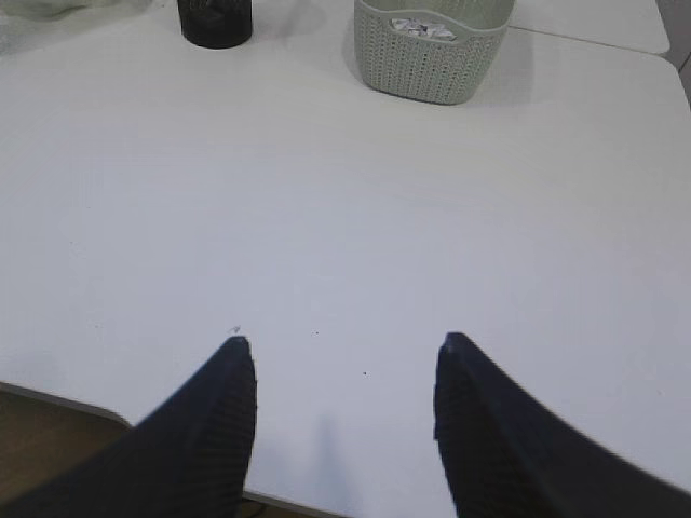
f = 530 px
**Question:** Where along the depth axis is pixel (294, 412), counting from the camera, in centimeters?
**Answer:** 33.8 cm from the camera.

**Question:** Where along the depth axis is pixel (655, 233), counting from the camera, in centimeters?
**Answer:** 46.1 cm from the camera.

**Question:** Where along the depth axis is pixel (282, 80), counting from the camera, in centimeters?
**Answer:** 55.9 cm from the camera.

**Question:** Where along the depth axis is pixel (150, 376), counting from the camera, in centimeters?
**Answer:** 34.6 cm from the camera.

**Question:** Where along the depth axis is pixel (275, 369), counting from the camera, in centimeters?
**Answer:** 35.5 cm from the camera.

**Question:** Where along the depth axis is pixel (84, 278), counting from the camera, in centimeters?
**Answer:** 38.6 cm from the camera.

